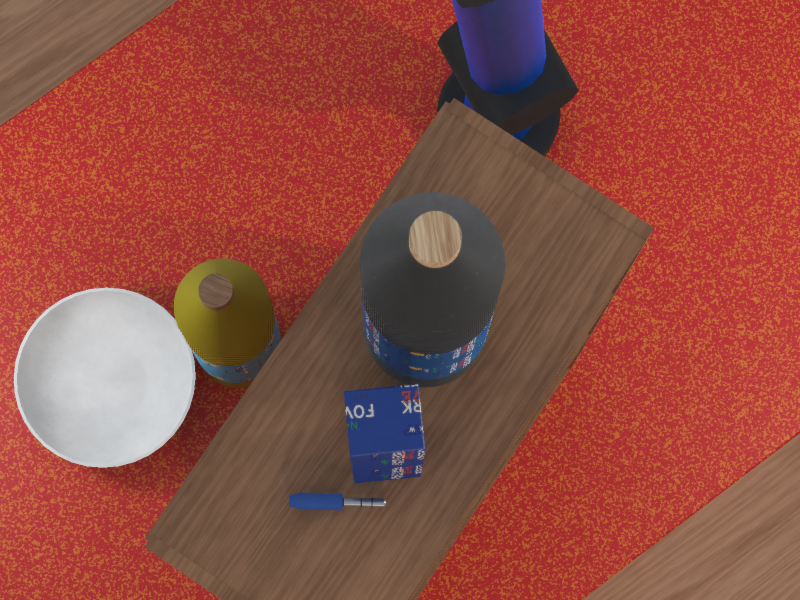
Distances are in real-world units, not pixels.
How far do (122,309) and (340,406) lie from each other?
0.692 metres

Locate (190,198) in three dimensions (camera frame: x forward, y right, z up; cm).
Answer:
(221.2, -21.5, 10.4)

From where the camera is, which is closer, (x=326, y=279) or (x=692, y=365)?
(x=326, y=279)

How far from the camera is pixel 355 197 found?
7.263ft

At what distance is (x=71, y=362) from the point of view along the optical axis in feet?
7.140

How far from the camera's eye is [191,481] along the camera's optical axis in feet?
4.954

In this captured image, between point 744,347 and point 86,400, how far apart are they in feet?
2.191

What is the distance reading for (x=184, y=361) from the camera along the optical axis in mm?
2152

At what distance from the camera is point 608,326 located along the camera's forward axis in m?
2.192

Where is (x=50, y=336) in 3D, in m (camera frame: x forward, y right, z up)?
(2.161, -0.350, -0.037)

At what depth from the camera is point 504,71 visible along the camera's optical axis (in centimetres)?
190.0

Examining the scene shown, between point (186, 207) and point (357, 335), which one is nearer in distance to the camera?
point (357, 335)

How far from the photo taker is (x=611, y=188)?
2.217 meters

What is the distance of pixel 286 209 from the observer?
221.1 centimetres

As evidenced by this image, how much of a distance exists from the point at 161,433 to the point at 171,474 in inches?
1.87

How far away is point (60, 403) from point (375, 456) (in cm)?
88.4

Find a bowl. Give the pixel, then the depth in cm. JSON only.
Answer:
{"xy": [104, 377], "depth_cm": 217.5}

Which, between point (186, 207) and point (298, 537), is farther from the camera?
point (186, 207)
